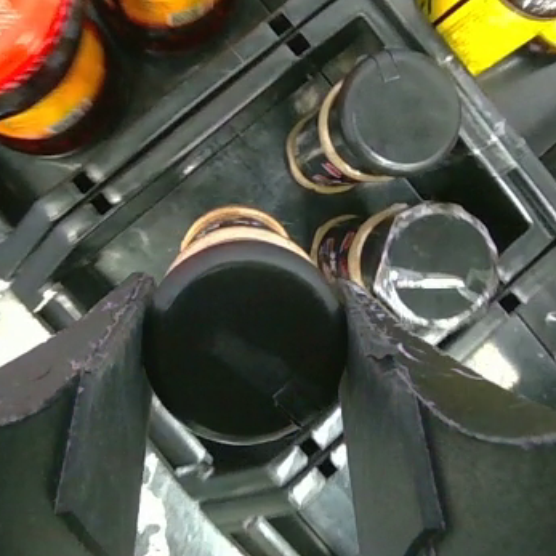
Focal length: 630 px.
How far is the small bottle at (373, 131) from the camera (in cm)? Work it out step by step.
Physical span ≈ 3.8 cm
Edges: (358, 63), (384, 180)
Span in pixels = √((384 − 358)² + (180 − 63)²) = 120 px
Depth = focal length × physical span ÷ span in pixels = 630 × 3.8 ÷ 120 = 19.9 cm
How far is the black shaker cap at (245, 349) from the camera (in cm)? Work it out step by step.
Physical span ≈ 4.0 cm
Edges: (245, 241), (245, 443)
Span in pixels = 443 − 241 = 202 px
Depth = focal length × physical span ÷ span in pixels = 630 × 4.0 ÷ 202 = 12.5 cm
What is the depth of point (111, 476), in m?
0.10
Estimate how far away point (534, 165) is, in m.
0.22
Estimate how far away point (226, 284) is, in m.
0.12
